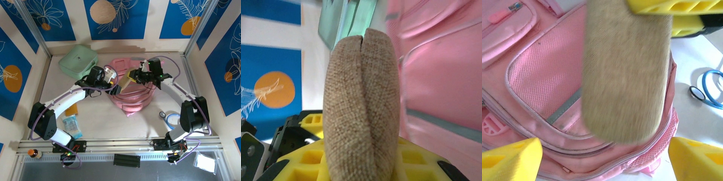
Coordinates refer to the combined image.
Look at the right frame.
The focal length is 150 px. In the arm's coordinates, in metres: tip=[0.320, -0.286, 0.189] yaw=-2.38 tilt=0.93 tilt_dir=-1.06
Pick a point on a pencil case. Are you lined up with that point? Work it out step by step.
Pencil case: at (625, 75)
Spot straight below the gripper: (605, 144)
Error right in the picture: about 0.004 m
Error up in the picture: about 0.036 m
Picture right, in the arm's axes = (cos(yaw), sin(yaw)) = (cos(-2.38), sin(-2.38)) = (-0.724, -0.690)
Picture up, in the arm's axes = (-sin(yaw), cos(yaw)) = (0.690, -0.724)
Move = error right * picture right + error up * picture up = 0.004 * (-0.724, -0.690) + 0.036 * (0.690, -0.724) = (0.022, -0.029) m
Target = tip + move = (0.320, -0.286) + (0.022, -0.029) = (0.342, -0.315) m
Length of the move = sqrt(0.022^2 + (-0.029)^2) = 0.036 m
Lined up (within 0.02 m)? 0.036 >= 0.02, so no
